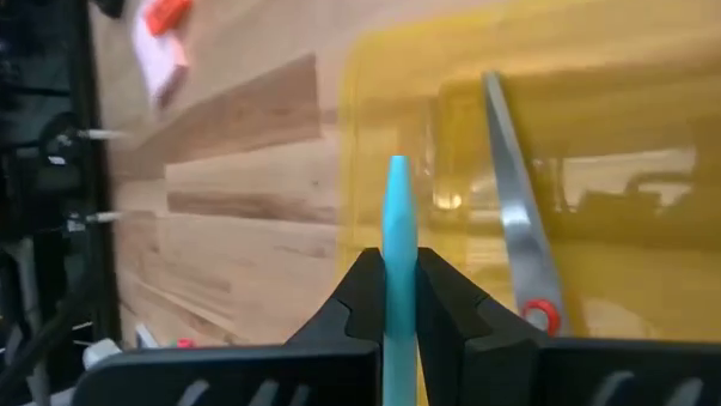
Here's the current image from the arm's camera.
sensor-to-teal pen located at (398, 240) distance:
9.7 cm
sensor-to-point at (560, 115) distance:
11.7 cm
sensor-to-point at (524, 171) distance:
12.1 cm
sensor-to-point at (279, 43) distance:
21.6 cm
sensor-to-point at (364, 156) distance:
17.8 cm
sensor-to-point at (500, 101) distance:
12.6 cm
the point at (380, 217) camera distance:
17.4 cm
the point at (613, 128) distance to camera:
10.7 cm
